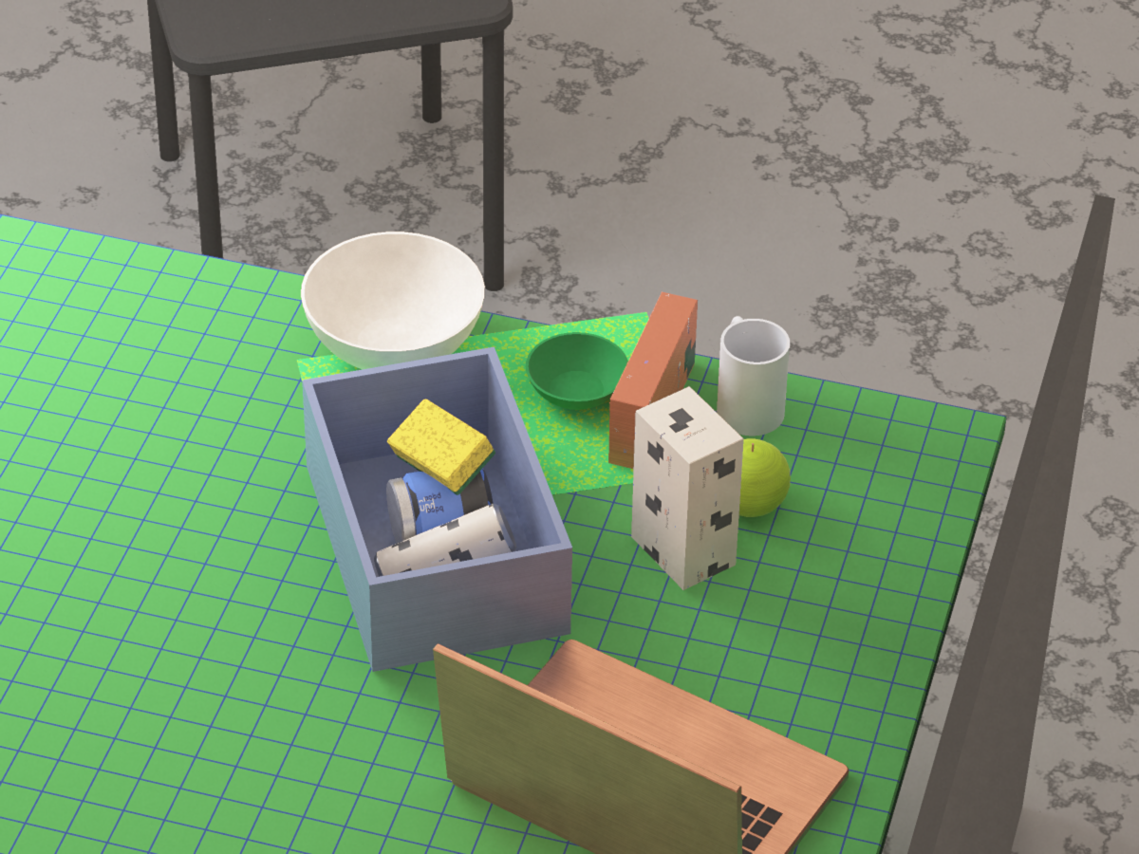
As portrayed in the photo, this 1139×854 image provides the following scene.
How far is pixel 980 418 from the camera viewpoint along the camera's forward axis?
12.158 ft

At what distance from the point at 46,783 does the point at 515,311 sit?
1573mm

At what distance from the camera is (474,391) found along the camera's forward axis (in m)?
3.620

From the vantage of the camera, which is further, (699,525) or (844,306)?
(844,306)

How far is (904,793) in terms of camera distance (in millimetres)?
4131

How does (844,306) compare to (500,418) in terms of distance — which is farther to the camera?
(844,306)

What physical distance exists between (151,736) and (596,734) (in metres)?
0.489

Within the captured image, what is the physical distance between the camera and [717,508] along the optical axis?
3465 mm

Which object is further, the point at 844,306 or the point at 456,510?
the point at 844,306

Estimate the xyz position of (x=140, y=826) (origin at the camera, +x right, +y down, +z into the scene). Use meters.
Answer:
(-0.399, 0.371, 3.281)

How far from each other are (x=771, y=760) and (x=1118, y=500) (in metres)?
1.290

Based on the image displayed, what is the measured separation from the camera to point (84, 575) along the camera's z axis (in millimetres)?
3520

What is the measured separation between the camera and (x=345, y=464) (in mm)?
3637

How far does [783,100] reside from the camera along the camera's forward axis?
510.1cm

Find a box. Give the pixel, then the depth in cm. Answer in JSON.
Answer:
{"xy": [652, 370], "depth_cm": 361.8}

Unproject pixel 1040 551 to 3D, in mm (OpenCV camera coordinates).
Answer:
(464, 123, 3470)

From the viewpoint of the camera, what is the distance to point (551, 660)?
342.6 cm

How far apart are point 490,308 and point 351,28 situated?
1.613 feet

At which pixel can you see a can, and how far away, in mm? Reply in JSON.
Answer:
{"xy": [450, 543], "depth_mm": 3453}
